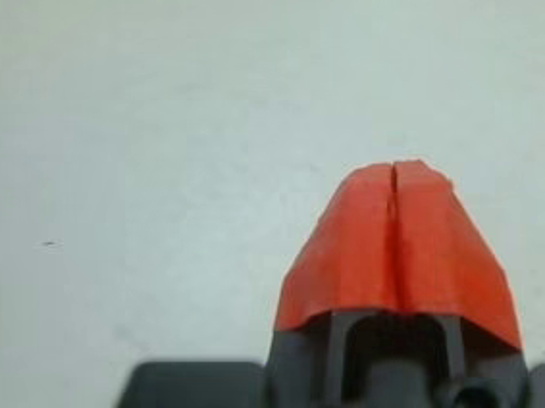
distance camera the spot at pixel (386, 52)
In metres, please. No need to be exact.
0.32

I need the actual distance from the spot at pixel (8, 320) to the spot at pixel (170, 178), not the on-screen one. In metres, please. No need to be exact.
0.08

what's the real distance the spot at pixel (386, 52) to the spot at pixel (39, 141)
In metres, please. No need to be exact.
0.18

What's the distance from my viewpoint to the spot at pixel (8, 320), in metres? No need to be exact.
0.20

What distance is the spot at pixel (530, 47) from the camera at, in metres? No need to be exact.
0.34

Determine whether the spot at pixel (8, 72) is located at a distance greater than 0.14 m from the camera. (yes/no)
yes

